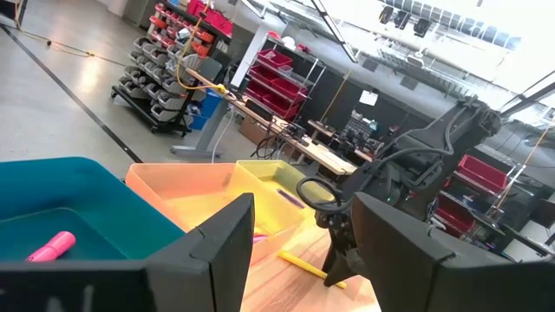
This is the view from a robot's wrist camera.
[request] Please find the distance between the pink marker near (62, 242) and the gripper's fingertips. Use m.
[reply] 0.275 meters
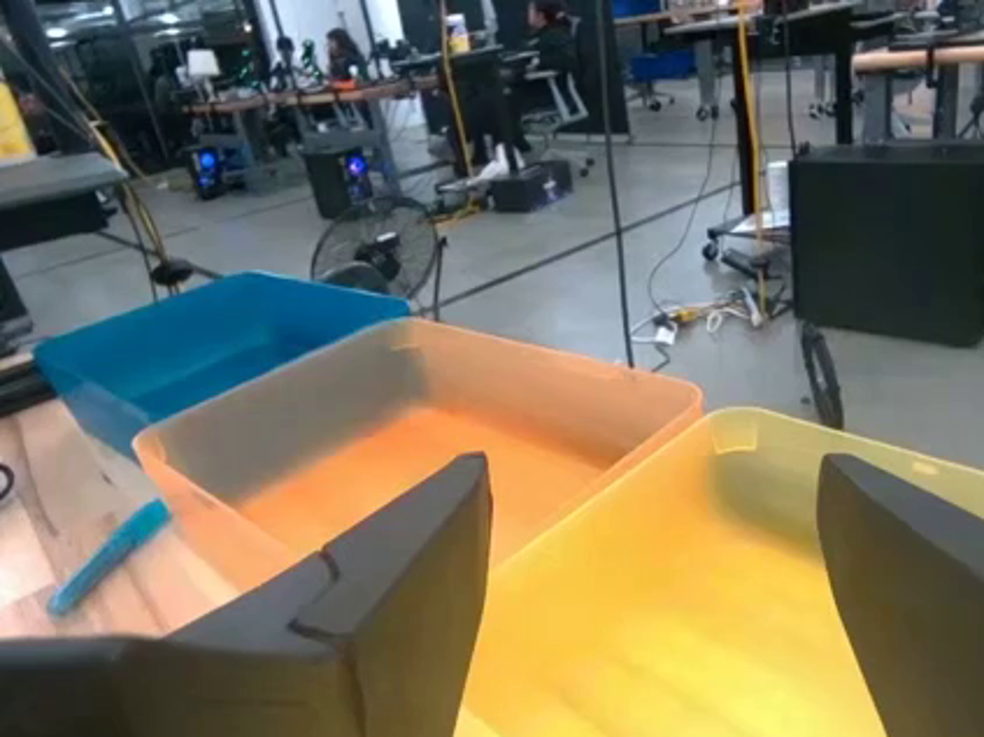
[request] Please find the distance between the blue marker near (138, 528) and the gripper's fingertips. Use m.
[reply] 0.427 meters
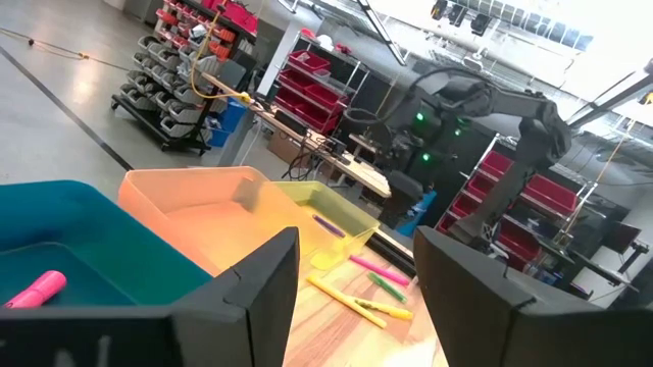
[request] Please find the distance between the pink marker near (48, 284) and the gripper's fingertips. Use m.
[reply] 0.279 meters
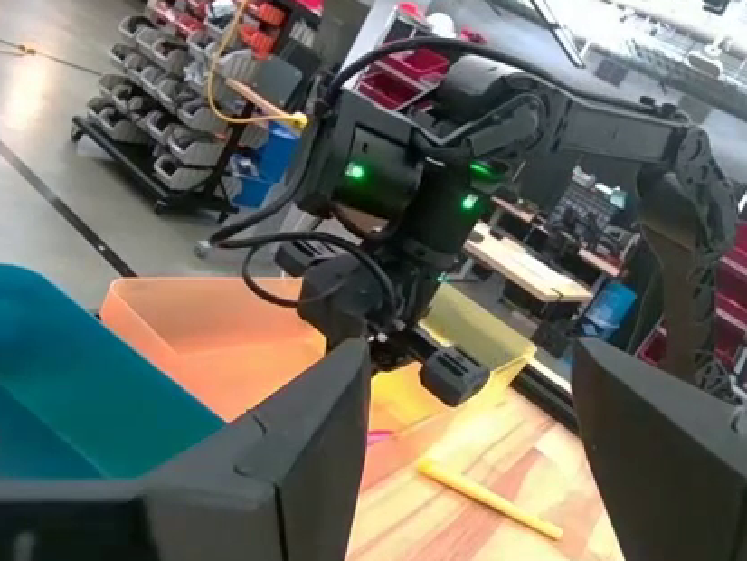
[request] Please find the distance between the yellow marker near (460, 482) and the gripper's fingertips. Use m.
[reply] 0.408 meters
